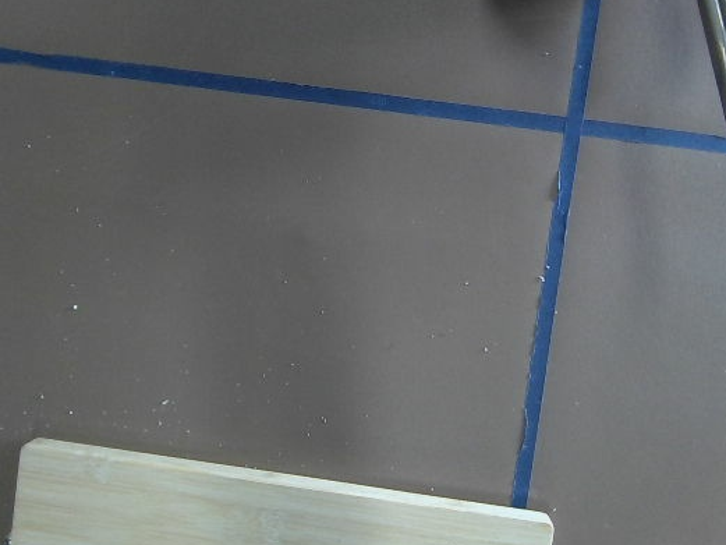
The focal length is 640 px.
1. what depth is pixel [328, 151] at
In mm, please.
398 mm.
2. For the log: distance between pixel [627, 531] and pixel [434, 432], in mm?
136 mm.
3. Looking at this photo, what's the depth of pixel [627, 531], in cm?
40.5 cm.
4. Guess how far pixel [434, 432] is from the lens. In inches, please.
16.0 in.
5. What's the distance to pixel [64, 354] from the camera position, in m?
0.420 m.
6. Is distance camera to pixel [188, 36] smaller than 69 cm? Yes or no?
Yes.
